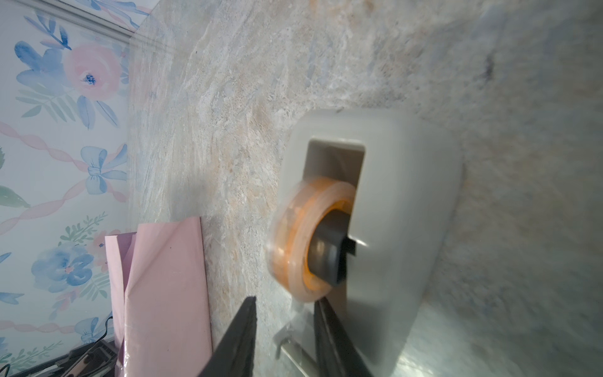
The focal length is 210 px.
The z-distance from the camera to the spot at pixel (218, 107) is 23.3 cm.
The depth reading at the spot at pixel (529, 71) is 7.3 cm.
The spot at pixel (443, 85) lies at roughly 9.0 cm from the camera.
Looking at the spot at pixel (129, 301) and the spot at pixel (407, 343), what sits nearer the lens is the spot at pixel (407, 343).
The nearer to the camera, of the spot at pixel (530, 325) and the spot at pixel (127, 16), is the spot at pixel (530, 325).
